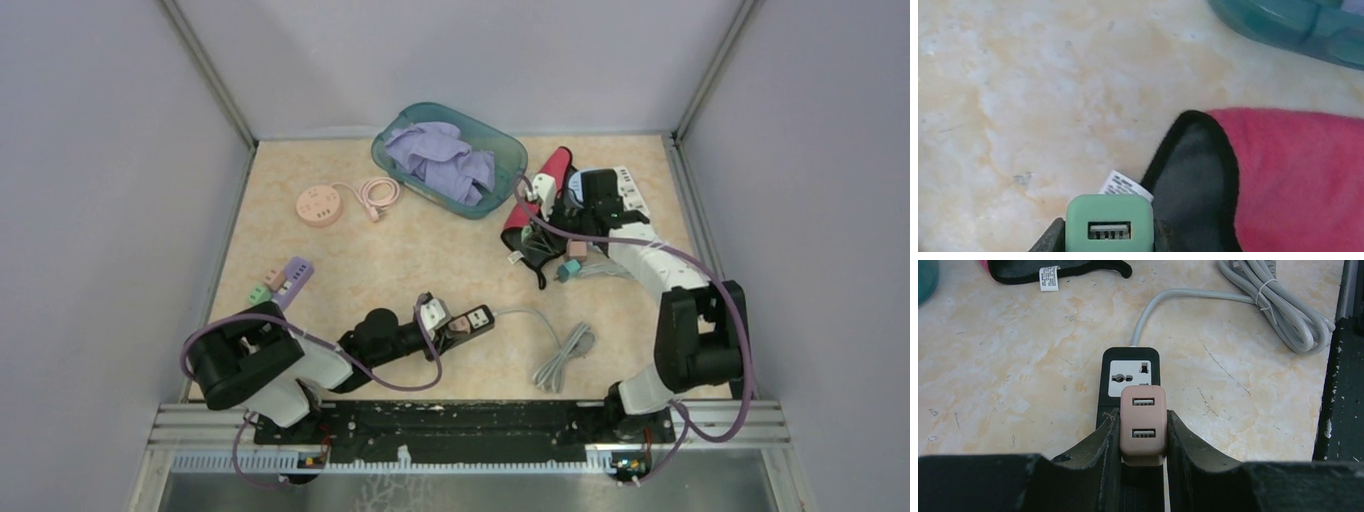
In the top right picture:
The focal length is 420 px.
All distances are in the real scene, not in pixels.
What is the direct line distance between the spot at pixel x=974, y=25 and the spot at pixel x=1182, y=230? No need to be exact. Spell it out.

eight inches

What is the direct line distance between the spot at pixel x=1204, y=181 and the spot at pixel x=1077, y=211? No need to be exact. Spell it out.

six inches

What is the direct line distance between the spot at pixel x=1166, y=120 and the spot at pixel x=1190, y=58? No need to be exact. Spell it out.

two inches

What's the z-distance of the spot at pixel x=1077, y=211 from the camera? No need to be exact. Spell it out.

five inches

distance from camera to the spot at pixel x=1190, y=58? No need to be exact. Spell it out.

eleven inches

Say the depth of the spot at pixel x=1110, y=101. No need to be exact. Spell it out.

eleven inches

